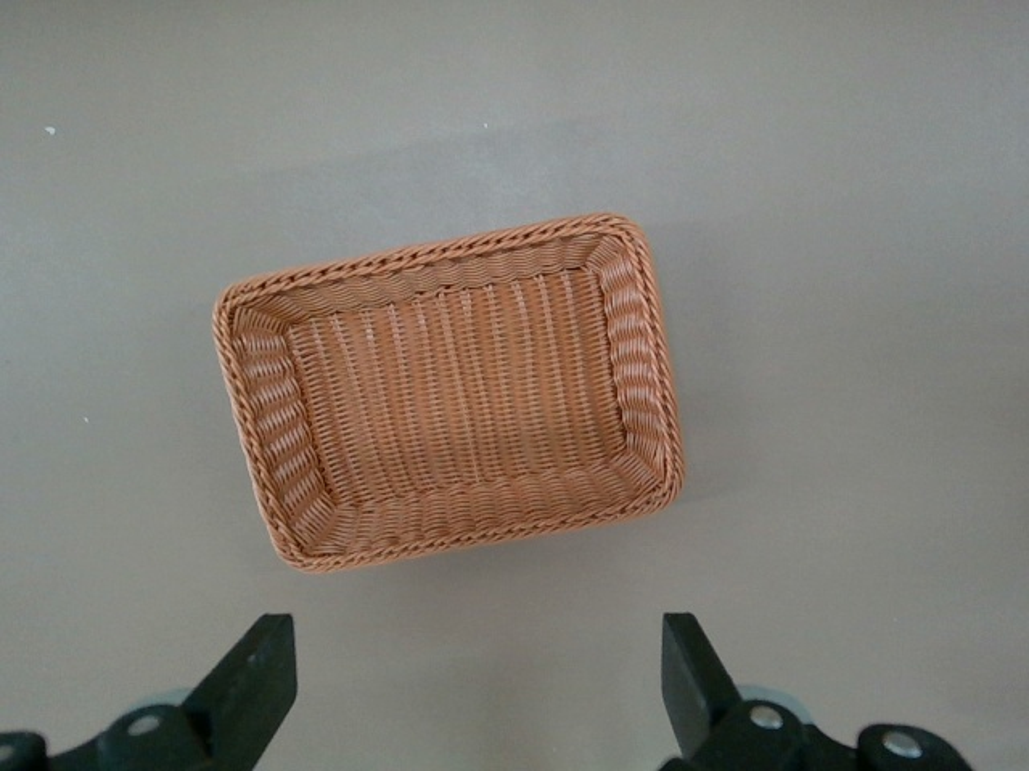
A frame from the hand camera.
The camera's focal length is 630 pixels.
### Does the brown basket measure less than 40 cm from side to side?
Yes

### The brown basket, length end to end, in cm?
33.9 cm

